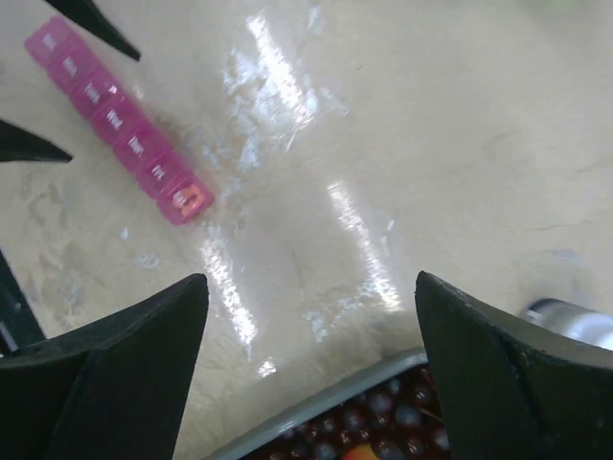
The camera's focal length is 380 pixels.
(1) Is the fruit tray @ [379, 412] on the left or right of the gripper as seen in the photo?
Solution: right
